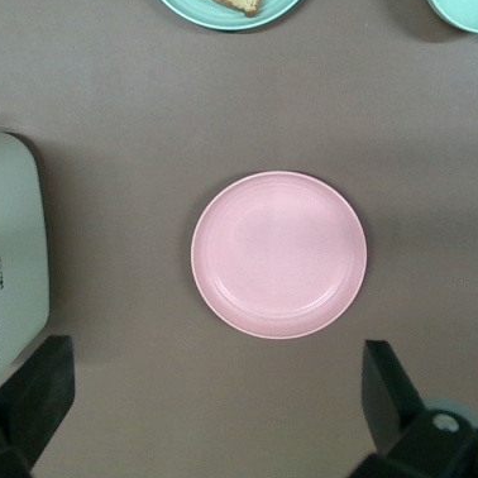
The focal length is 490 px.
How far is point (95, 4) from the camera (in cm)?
53.6
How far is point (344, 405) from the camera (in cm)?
61.2
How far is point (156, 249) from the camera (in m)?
0.583
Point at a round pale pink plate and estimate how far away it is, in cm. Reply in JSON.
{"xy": [278, 251], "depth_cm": 57.4}
